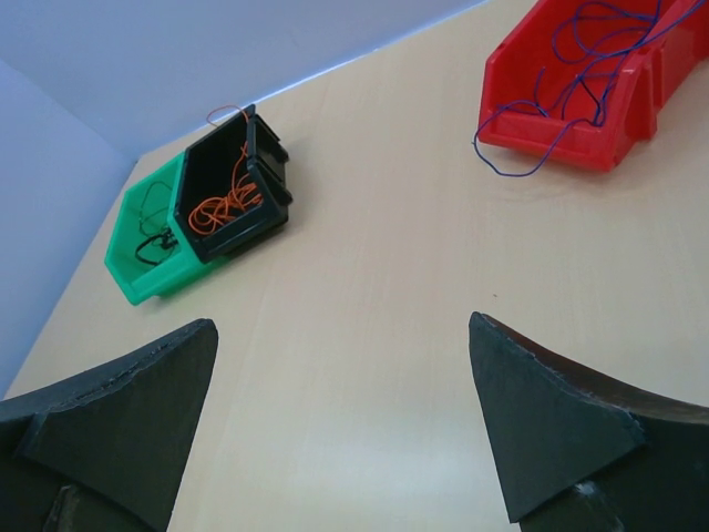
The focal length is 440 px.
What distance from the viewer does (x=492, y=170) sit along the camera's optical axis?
1.285 ft

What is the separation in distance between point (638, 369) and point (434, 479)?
141mm

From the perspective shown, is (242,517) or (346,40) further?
(346,40)

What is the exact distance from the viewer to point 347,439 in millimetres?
329

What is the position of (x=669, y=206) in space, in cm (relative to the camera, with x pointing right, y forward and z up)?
(21.2, 29.3, 4.2)

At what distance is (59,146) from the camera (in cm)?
82.8

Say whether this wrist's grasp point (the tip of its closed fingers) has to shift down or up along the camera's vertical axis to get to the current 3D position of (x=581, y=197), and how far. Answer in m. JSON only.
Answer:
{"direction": "up", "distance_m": 0.073}

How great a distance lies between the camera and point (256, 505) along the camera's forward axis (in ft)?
1.113

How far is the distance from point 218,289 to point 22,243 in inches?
19.43

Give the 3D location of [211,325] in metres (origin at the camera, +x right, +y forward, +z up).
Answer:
(-0.048, 0.143, -0.018)

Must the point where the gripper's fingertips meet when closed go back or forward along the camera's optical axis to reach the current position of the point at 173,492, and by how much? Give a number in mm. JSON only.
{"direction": "back", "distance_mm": 35}

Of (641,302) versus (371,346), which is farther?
(371,346)

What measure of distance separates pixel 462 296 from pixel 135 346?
415mm

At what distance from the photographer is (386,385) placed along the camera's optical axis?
33.5 cm

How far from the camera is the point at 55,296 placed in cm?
78.9

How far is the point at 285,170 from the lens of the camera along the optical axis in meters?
0.571

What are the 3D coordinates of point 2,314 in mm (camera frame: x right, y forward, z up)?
(-589, 719, -75)

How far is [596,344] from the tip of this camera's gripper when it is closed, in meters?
0.202

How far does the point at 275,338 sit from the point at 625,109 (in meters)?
0.337

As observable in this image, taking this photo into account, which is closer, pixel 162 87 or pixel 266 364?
pixel 266 364

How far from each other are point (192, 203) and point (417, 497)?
397 mm

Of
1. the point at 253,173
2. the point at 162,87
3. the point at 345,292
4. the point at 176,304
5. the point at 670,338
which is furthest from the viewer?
the point at 162,87

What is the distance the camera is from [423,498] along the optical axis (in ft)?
0.917

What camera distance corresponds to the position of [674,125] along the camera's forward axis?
1.057 ft

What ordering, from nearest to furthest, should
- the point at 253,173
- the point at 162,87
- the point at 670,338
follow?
the point at 670,338 < the point at 253,173 < the point at 162,87

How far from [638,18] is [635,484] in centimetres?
46.2

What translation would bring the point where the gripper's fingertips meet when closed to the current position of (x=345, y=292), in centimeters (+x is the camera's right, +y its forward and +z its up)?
(-0.6, 25.8, -0.2)
